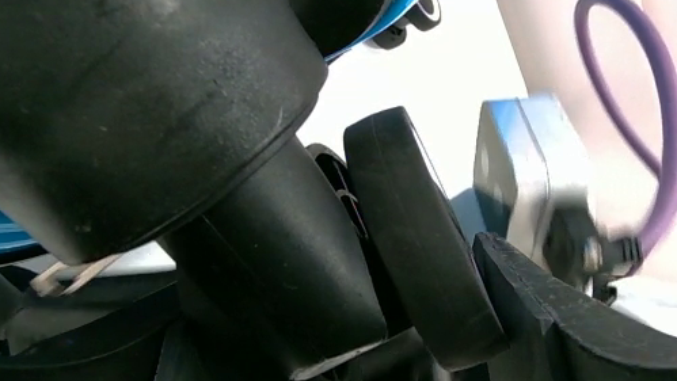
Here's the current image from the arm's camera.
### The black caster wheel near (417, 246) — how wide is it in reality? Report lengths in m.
Around 0.015 meters across.

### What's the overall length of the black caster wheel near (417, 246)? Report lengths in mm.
Somewhere around 52 millimeters.

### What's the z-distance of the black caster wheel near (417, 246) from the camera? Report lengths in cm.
I'd say 9.8 centimeters.

